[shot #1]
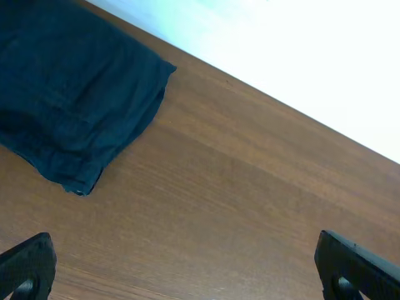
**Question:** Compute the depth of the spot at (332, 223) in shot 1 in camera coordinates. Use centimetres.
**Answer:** 51.6 cm.

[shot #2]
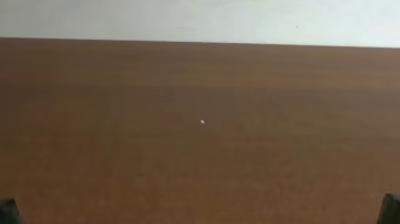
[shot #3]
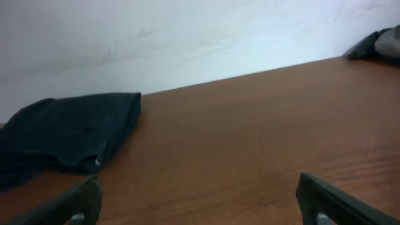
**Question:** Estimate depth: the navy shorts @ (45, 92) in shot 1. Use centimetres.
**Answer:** 35.7 cm.

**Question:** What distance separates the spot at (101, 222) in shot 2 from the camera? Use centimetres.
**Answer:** 31.2 cm.

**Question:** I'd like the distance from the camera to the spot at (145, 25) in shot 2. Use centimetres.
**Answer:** 60.8 cm.

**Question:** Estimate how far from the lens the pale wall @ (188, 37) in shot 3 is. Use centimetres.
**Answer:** 54.7 cm.

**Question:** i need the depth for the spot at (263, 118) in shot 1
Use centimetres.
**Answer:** 52.1 cm.

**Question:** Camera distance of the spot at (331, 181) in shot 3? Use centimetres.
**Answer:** 27.6 cm.

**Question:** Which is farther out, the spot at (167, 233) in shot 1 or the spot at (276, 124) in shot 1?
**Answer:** The spot at (276, 124) in shot 1.

